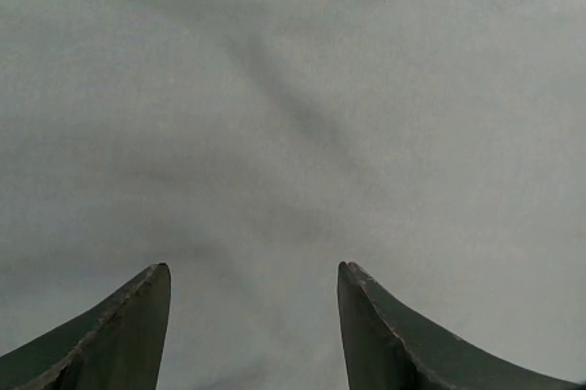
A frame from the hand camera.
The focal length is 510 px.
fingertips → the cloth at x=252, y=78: 0.100m
